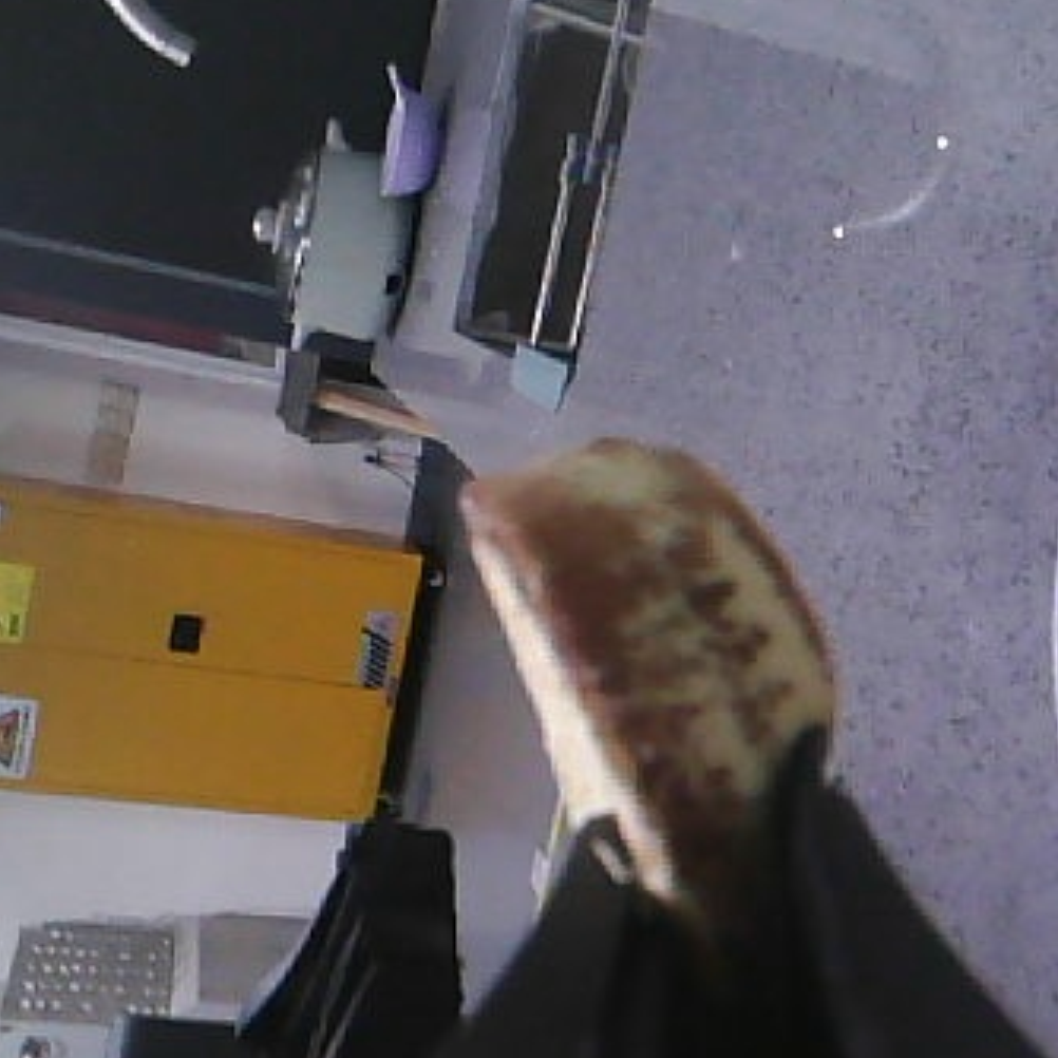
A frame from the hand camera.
**How wide must the gripper open to fit around the bread seen at (666, 647) in centimetres? A rough figure will do.**
2

**How far does the camera sit from the bread seen at (666, 647) in centimetres? A rough figure will do.**
11

